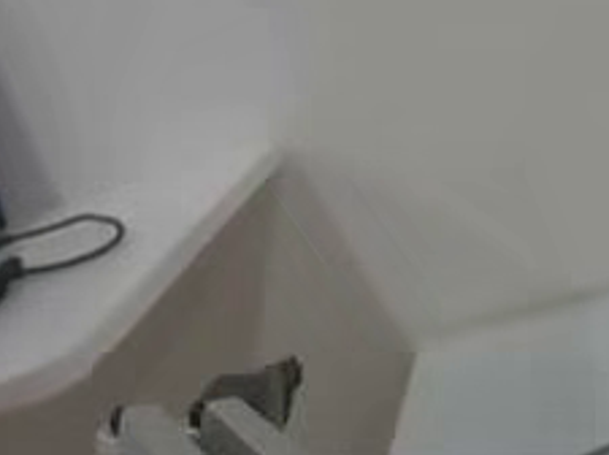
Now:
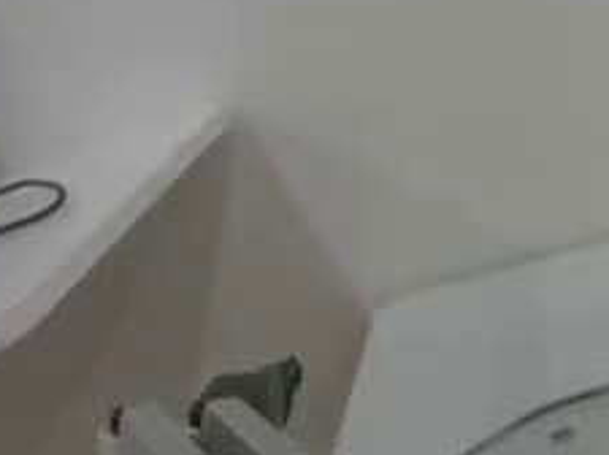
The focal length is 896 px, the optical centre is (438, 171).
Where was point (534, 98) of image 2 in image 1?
[582, 141]
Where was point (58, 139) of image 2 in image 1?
[113, 173]
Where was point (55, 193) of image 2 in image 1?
[114, 229]
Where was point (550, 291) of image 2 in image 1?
[597, 334]
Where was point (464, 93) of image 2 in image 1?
[512, 135]
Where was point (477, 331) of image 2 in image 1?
[523, 374]
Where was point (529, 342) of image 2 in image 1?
[575, 387]
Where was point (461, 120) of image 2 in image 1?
[509, 161]
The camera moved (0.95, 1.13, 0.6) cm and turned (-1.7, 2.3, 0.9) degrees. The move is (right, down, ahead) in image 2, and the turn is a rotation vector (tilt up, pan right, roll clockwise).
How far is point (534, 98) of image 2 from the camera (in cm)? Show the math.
Match in image 1: (582, 141)
Lens distortion: small
Without the rotation = (582, 141) rotated by (1.7, -2.3, -0.9) degrees = (545, 113)
Parallax in y = 113 - 98 = 15 px
Pixels from centre = 113 - 171 = -58 px
Depth = (focal length * move down - pixels from centre * move ahead) / parallax = (896 * 1.13 - (-58) * 0.6) / 15 = (1012.48 - (-34.8)) / 15 = 1047.28 / 15 = 69.8 cm
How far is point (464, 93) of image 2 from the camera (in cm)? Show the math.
Match in image 1: (512, 135)
Lens distortion: small
Without the rotation = (512, 135) rotated by (1.7, -2.3, -0.9) degrees = (475, 108)
Parallax in y = 108 - 93 = 15 px
Pixels from centre = 108 - 171 = -63 px
Depth = (focal length * move down - pixels from centre * move ahead) / parallax = (896 * 1.13 - (-63) * 0.6) / 15 = (1012.48 - (-37.8)) / 15 = 1050.28 / 15 = 70.0 cm
